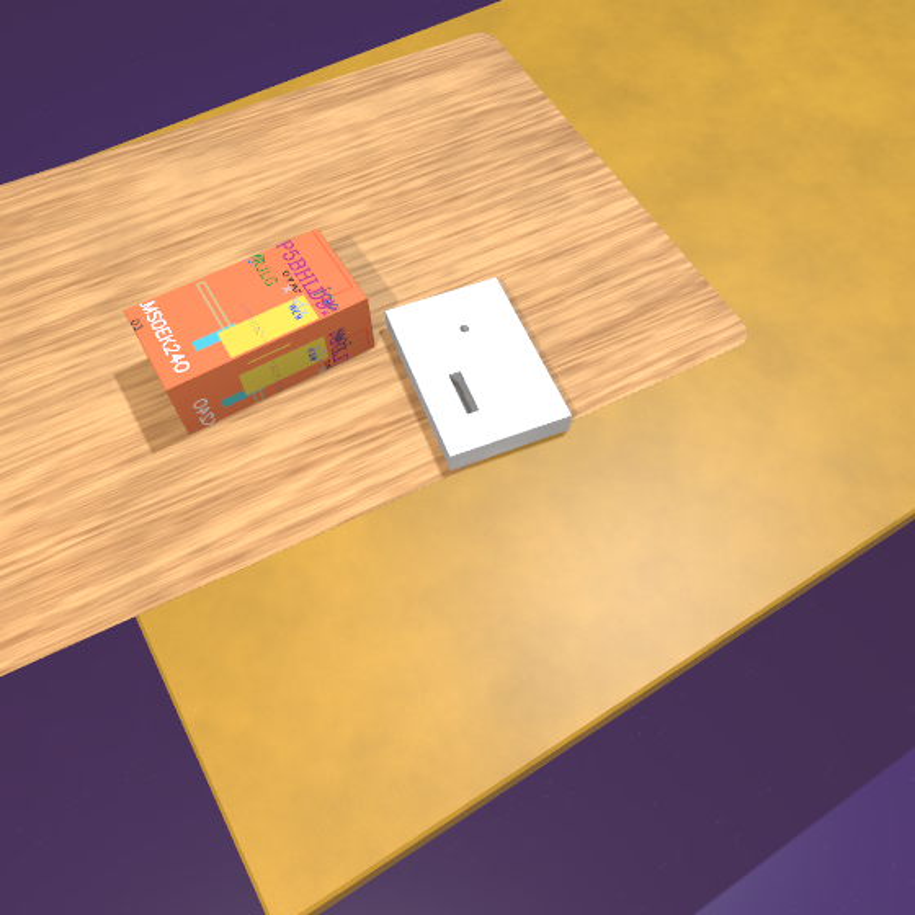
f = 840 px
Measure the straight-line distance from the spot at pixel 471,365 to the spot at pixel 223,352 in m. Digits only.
0.142

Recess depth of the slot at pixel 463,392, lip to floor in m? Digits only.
0.012

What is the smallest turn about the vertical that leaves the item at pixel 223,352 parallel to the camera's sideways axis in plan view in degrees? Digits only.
31

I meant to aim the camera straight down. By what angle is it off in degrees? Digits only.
30

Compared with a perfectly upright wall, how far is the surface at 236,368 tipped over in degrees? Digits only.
1

